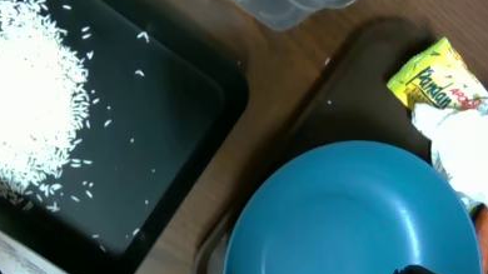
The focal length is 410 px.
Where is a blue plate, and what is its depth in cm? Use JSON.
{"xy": [354, 214], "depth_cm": 34.0}
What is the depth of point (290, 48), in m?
0.343
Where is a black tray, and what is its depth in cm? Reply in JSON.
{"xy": [172, 109], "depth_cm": 32.5}
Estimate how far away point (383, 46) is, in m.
0.352
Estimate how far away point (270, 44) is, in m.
0.341
